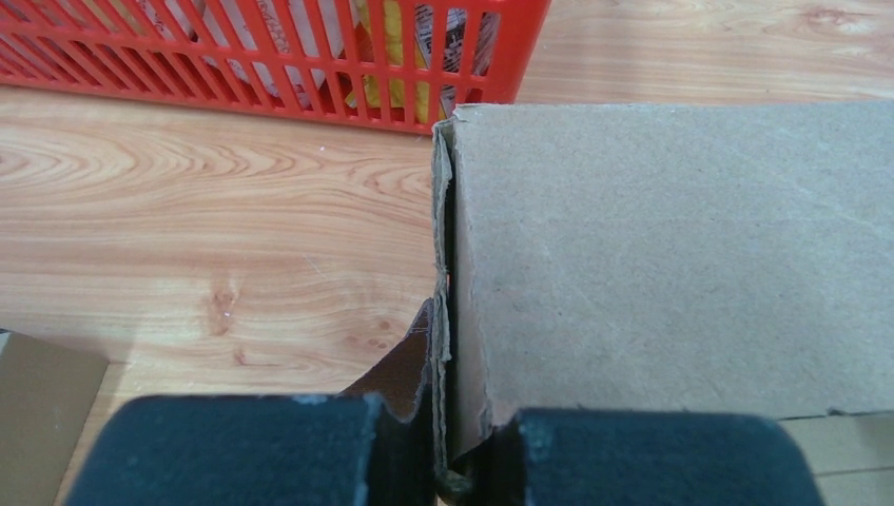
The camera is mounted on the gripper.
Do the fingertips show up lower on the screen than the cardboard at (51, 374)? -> no
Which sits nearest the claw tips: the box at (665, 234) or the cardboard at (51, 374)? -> the box
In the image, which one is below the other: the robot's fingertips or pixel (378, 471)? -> pixel (378, 471)
